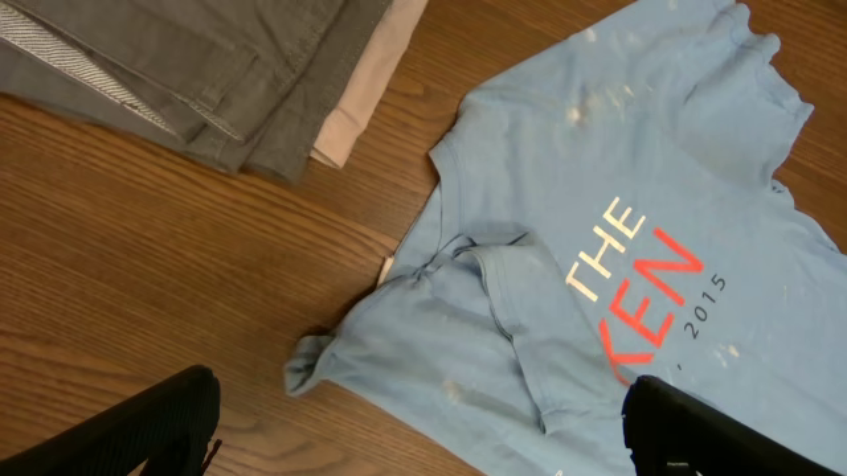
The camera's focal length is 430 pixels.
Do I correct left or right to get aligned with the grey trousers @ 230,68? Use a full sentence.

The side of the gripper that the grey trousers @ 230,68 is on is the left.

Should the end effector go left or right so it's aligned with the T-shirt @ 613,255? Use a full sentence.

Relative to the end effector, the T-shirt @ 613,255 falls on the right.

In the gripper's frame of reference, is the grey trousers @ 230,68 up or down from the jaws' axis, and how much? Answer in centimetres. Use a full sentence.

The gripper's vertical error to the grey trousers @ 230,68, expressed in its own frame, is 5.2 cm up.

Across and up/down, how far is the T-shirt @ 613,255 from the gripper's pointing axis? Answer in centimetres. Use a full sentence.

The in-plane displacement from the gripper axis to the T-shirt @ 613,255 amounts to 15.8 cm right and 9.8 cm down.

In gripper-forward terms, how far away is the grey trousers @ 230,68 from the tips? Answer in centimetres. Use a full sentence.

The along-axis distance from the fingertips to the grey trousers @ 230,68 works out to 19.8 cm.

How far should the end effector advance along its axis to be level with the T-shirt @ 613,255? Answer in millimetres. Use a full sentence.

Along the gripper's pointing direction, the T-shirt @ 613,255 lies ahead of the fingertips by 246 mm.

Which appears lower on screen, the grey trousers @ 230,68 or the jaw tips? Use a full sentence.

The jaw tips are lower in the photo.

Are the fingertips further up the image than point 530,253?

No.

